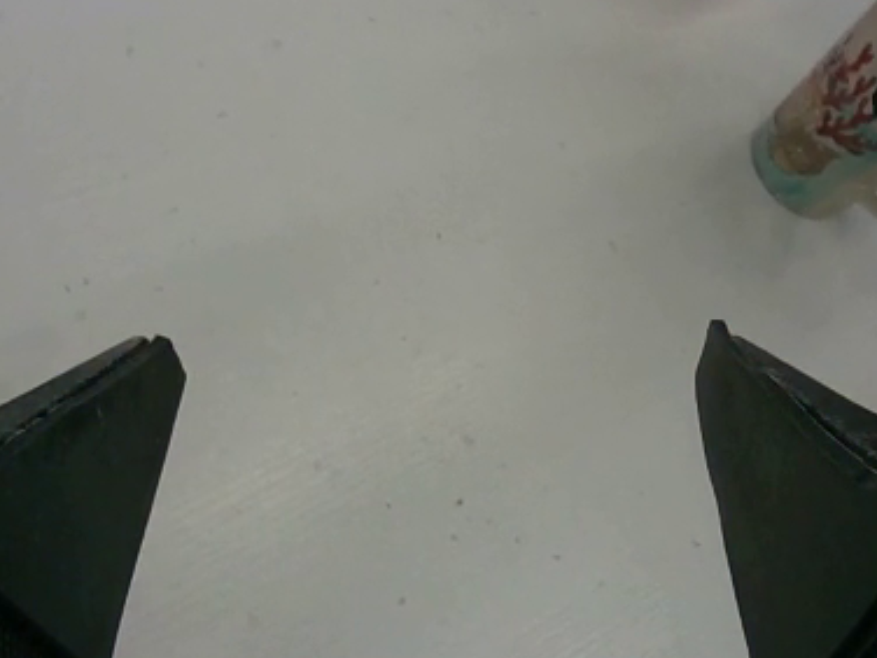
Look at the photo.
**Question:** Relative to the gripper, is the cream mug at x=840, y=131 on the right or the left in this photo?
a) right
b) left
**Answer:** a

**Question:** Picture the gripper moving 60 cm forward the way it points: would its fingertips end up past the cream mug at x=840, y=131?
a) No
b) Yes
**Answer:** b

